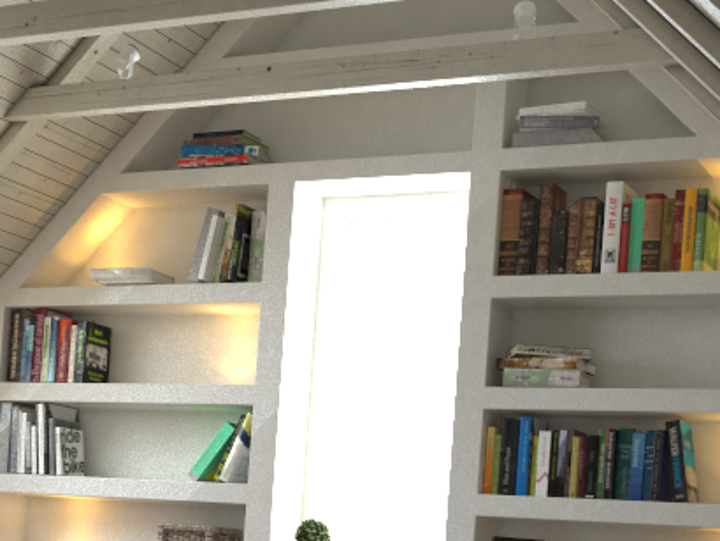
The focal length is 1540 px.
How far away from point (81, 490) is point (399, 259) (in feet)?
4.37

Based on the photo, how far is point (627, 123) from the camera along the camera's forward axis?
4860 millimetres

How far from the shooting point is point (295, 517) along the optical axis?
198 inches

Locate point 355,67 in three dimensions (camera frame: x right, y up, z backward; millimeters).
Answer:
(-15, 544, -4447)

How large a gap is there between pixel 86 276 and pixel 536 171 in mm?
1754

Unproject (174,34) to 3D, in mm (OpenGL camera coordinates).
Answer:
(-599, 744, -5198)

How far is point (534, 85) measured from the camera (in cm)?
502

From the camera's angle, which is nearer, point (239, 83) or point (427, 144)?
point (239, 83)

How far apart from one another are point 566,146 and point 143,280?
4.87ft

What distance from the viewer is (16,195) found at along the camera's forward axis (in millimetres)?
5266

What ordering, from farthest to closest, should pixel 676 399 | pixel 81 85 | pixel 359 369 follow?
pixel 359 369 > pixel 81 85 > pixel 676 399

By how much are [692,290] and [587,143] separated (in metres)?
0.55

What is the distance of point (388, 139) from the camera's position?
5.20 m

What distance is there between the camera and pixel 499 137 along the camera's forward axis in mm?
4811

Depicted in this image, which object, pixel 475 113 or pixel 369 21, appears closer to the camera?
pixel 475 113

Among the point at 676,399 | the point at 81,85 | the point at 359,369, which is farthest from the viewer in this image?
the point at 359,369

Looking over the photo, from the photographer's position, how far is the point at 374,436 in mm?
5182

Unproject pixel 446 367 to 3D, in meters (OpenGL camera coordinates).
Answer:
(0.29, -0.32, -5.12)

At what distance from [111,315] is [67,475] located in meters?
0.60

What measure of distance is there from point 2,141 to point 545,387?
6.16 feet

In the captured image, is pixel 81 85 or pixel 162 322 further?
pixel 162 322

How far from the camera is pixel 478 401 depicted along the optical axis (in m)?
4.66

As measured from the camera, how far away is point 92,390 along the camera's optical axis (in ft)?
17.3
